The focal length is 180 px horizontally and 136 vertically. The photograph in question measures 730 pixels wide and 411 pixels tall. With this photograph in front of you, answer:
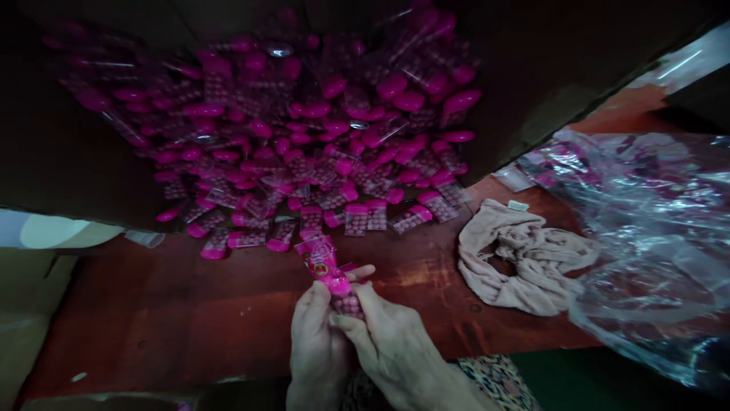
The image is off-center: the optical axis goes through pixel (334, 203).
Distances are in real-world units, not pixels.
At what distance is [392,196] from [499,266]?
0.201 meters

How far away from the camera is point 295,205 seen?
0.329 m

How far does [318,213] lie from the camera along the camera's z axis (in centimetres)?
31.5

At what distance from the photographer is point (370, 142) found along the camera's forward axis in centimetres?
28.3

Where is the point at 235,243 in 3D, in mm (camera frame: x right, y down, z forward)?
(-172, 91, 311)

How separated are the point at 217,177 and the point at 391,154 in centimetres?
31.8

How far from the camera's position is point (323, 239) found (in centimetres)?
19.4

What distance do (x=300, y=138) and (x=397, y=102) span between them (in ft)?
0.543

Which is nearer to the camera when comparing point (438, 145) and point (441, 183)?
point (438, 145)

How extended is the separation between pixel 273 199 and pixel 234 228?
0.114 m

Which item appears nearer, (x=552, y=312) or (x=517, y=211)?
(x=552, y=312)

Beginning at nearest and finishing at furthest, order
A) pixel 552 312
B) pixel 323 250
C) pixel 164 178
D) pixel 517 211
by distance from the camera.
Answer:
pixel 323 250 < pixel 552 312 < pixel 517 211 < pixel 164 178

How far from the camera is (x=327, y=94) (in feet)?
0.853

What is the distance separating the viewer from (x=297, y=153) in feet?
0.974

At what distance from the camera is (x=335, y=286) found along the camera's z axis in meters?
0.176

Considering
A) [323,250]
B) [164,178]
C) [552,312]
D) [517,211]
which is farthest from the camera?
[164,178]

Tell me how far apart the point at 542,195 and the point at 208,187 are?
23.08 inches

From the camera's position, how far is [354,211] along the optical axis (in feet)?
0.982

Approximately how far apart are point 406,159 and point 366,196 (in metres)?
0.102

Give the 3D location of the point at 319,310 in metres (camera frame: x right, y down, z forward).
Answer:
(-0.015, 0.136, 0.172)

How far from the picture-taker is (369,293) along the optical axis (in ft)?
0.581

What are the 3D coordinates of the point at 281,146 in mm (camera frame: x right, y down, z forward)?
(-90, -130, 305)

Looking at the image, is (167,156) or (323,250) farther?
(167,156)
